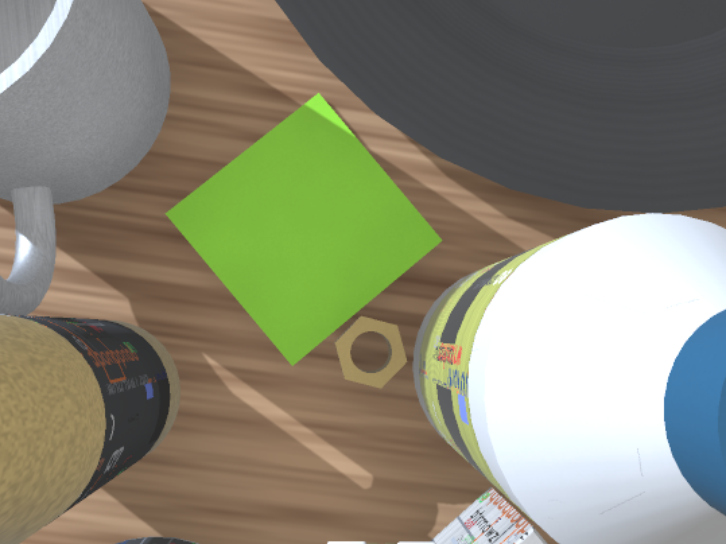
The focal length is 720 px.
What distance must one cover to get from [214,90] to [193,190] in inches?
1.27

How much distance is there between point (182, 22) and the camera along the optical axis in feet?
0.75

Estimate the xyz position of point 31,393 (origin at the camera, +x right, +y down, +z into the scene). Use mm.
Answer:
(-56, 21, 122)

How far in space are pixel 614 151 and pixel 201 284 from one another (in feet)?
0.44

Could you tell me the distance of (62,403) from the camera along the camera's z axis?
12.8 centimetres

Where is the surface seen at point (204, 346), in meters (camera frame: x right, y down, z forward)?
(-0.048, 0.023, 0.220)

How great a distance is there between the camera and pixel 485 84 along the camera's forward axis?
0.22 metres

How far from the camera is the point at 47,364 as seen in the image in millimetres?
129

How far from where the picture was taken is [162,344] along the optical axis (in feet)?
0.72

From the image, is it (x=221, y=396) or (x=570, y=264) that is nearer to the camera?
(x=570, y=264)

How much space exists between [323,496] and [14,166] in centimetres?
12.6

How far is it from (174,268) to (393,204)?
0.07m

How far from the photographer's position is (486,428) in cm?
12.3

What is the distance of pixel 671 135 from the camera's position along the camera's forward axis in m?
0.22

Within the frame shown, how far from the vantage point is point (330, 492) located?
219 mm

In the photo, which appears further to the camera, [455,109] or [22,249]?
[455,109]

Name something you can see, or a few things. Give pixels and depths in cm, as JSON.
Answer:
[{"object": "bottle", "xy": [633, 392], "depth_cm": 10.0}, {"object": "tile", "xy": [303, 228], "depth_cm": 22.2}, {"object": "nut", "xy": [392, 360], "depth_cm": 21.3}, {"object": "mug", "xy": [43, 103], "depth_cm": 15.6}]
